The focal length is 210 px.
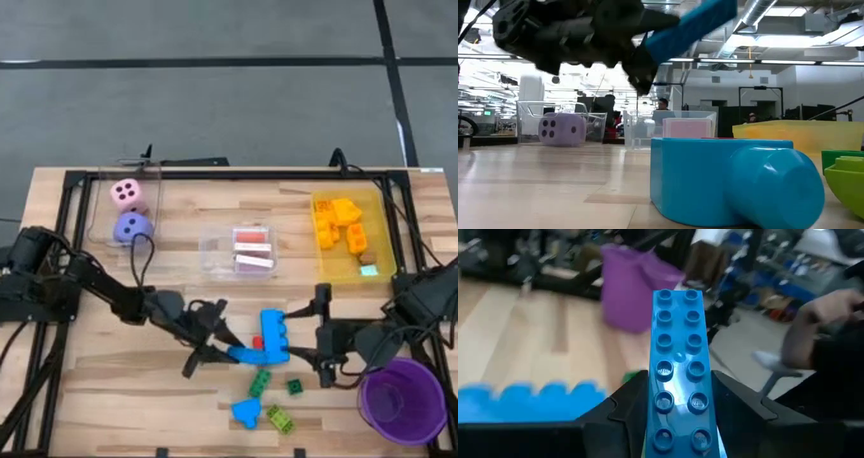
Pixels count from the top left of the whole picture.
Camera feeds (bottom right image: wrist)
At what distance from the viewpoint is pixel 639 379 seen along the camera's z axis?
0.09m

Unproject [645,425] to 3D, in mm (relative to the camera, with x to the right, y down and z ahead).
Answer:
(-7, 34, 87)

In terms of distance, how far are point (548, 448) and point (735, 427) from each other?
62 millimetres

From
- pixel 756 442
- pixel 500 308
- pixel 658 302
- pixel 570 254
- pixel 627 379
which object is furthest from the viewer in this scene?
pixel 570 254

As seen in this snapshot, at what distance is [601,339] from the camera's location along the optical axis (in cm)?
36.5

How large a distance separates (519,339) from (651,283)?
0.699 feet

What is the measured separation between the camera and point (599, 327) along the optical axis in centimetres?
39.6

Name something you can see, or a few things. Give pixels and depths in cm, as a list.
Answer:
- studded long blue brick (679, 382): 10.0 cm

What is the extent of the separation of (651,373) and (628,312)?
298 mm

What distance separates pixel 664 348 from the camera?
4.28 inches

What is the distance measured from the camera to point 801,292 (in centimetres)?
511.1

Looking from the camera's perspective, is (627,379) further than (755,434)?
Yes

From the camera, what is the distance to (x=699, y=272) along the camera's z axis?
10.300ft

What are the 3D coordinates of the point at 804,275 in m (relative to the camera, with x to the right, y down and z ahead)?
(3.439, -1.695, 4.902)

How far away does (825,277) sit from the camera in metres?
4.87

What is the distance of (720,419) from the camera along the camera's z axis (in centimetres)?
8.7

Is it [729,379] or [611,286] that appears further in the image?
[611,286]

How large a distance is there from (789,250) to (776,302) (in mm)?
1225
